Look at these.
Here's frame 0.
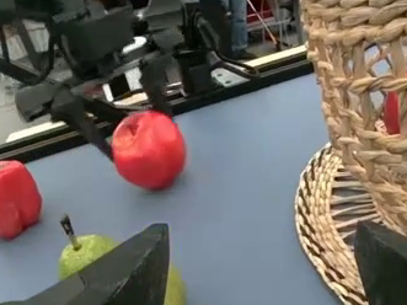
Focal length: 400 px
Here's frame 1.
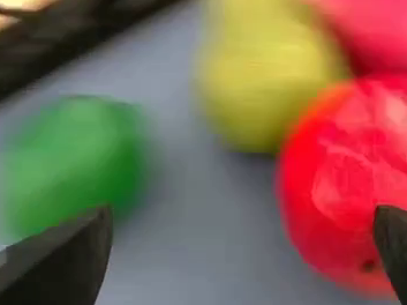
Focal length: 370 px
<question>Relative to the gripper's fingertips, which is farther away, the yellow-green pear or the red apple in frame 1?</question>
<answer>The yellow-green pear.</answer>
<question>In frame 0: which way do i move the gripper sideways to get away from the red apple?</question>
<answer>Right.</answer>
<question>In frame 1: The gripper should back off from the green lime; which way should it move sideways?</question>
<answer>Right.</answer>
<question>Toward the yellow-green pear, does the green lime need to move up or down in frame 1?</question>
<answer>Up.</answer>
